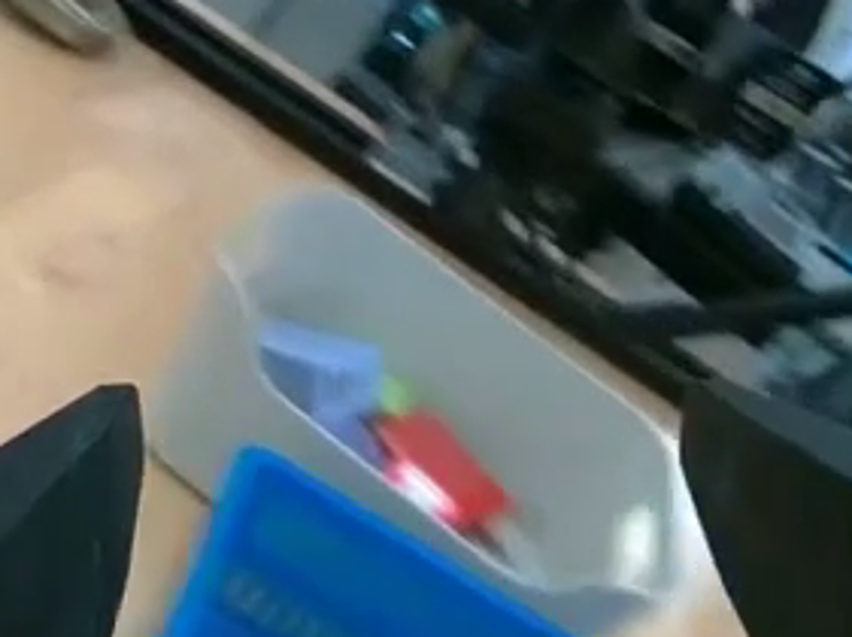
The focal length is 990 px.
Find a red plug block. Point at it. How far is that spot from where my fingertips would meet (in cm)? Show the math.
Where the fingertips would meet: at (408, 416), depth: about 11.0 cm
Red plug block: at (435, 471), depth: about 39.8 cm
Forward = object depth - fingertip depth = 39.8 - 11.0 = 28.8 cm
Right of the fingertips: about 3.7 cm
Down from the fingertips: about 7.3 cm
Total distance = sqrt(forward^2 + right^2 + down^2) = sqrt(28.8^2 + 3.7^2 + 7.3^2) = 29.9 cm
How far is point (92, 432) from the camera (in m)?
0.091
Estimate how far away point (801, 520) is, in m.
0.084
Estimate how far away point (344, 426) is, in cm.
39.3
